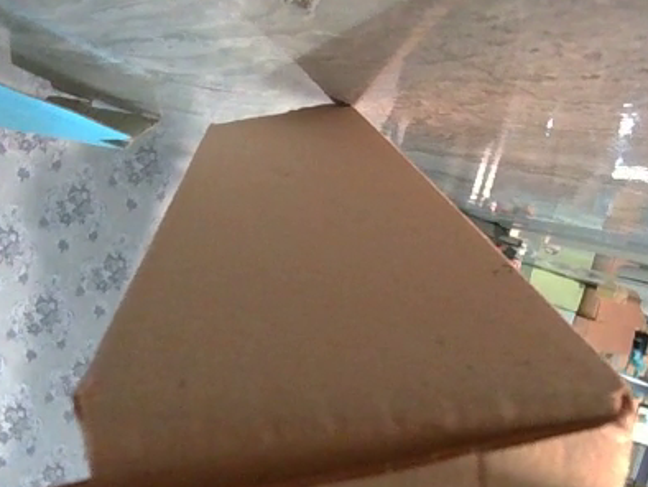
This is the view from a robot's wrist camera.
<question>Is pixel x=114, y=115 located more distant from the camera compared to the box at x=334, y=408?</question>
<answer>Yes.</answer>
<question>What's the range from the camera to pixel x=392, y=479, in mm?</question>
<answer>48</answer>
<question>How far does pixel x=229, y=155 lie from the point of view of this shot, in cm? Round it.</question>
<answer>12</answer>
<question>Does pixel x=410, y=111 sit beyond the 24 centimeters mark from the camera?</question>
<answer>No.</answer>
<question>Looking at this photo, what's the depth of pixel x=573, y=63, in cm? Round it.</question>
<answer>9</answer>
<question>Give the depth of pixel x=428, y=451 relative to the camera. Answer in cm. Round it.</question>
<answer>5</answer>
